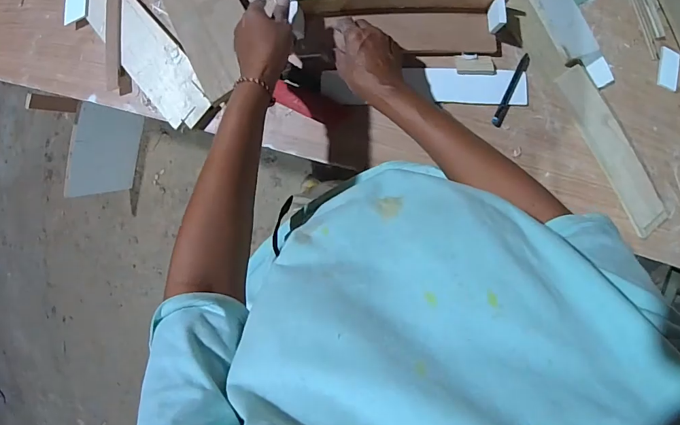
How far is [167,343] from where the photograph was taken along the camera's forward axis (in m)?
0.270

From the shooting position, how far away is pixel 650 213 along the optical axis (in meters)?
0.449

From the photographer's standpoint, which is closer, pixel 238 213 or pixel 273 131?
pixel 238 213

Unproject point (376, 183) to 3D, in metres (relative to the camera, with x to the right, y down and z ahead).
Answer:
(0.030, -0.024, 0.344)

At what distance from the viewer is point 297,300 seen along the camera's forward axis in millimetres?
266

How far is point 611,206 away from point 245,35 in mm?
504

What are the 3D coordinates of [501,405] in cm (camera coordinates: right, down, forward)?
(7.6, 9.4, 17.6)

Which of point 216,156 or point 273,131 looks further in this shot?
point 273,131

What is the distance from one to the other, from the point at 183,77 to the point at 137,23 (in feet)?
0.434

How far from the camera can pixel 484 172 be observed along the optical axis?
37.3cm

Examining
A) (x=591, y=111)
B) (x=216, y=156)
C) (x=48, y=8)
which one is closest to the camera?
(x=216, y=156)

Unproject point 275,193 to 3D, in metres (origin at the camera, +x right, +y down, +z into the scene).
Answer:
(-0.200, -0.059, 1.290)

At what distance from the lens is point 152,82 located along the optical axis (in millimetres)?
534

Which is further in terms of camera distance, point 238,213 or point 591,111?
point 591,111

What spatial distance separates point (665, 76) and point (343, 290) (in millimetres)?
548

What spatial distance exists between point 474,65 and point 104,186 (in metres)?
1.150

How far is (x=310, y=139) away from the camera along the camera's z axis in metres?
0.528

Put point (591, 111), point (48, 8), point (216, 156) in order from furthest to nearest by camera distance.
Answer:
point (48, 8), point (591, 111), point (216, 156)

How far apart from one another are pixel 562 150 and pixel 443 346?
390 millimetres

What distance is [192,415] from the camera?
0.711ft

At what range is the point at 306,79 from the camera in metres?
0.513

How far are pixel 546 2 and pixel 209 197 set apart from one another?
0.449m

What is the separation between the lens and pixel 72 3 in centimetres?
53.0
